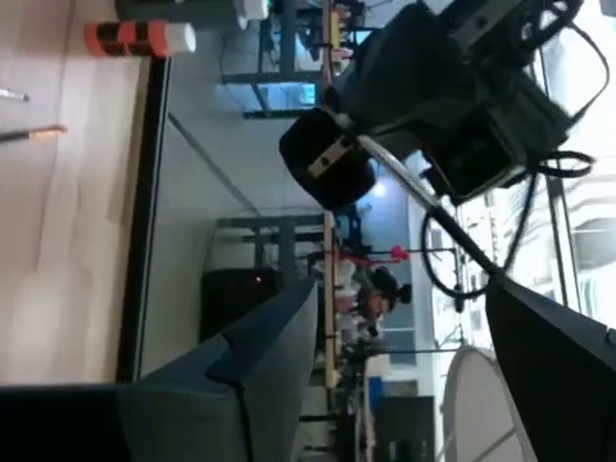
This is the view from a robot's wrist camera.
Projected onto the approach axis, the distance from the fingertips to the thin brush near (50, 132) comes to 27.2 cm.
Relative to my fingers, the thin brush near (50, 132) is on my left.
